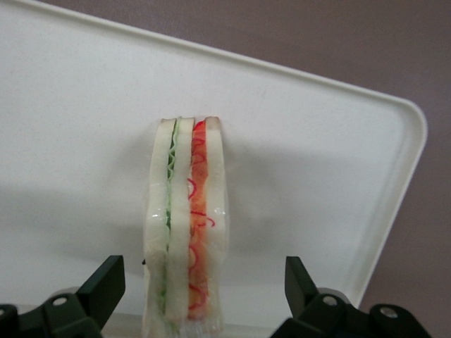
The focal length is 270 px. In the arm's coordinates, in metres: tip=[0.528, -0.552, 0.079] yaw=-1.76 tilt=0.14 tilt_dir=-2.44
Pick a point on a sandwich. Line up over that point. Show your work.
Sandwich: pixel (185, 225)
Spot straight below the gripper: (207, 260)
Error right in the picture ≈ -0.012 m
Error up in the picture ≈ 0.025 m
Picture right, in the arm's axes = (cos(yaw), sin(yaw)) = (cos(-1.76), sin(-1.76)) = (-0.188, -0.982)
Picture up, in the arm's axes = (-sin(yaw), cos(yaw)) = (0.982, -0.188)
Move = error right × picture right + error up × picture up = -0.012 × (-0.188, -0.982) + 0.025 × (0.982, -0.188) = (0.027, 0.007) m
Goal = tip + move = (0.528, -0.552) + (0.027, 0.007) = (0.555, -0.545) m
Distance to move = √(0.027² + 0.007²) = 0.028 m
Already lined up (within 0.02 m)? 0.028 ≥ 0.02, so no
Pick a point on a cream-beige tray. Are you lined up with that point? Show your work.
Cream-beige tray: pixel (317, 141)
Spot straight below the gripper: (207, 260)
Error right in the picture ≈ 0.098 m
Error up in the picture ≈ 0.059 m
Picture right, in the arm's axes = (cos(yaw), sin(yaw)) = (cos(-1.76), sin(-1.76)) = (-0.188, -0.982)
Picture up, in the arm's axes = (-sin(yaw), cos(yaw)) = (0.982, -0.188)
Move = error right × picture right + error up × picture up = 0.098 × (-0.188, -0.982) + 0.059 × (0.982, -0.188) = (0.040, -0.107) m
Goal = tip + move = (0.528, -0.552) + (0.040, -0.107) = (0.568, -0.659) m
Distance to move = √(0.040² + (-0.107)²) = 0.114 m
Lined up (within 0.02 m)? 0.114 ≥ 0.02, so no
